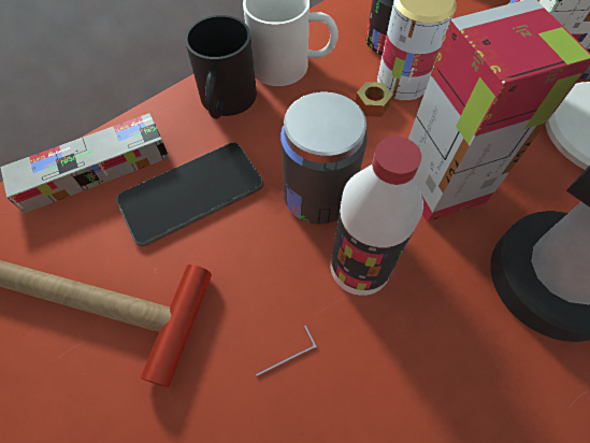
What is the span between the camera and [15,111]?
0.819 m

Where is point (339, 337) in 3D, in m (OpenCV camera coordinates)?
(0.042, 0.110, 0.416)

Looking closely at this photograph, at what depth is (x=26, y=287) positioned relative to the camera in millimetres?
415

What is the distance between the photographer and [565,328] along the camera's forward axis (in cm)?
38.8

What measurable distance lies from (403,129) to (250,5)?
0.242m

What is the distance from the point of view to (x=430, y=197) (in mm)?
448

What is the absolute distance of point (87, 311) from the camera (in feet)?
1.354

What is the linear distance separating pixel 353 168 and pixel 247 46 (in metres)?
0.202

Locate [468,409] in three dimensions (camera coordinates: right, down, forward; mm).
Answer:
(152, 165, 386)

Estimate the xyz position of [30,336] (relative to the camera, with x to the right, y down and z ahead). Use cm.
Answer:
(-25.7, 11.1, 41.6)

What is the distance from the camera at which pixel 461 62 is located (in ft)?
1.094

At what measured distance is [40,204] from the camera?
1.574 feet

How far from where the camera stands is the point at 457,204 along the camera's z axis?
1.510 feet

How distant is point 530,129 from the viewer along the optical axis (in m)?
0.369
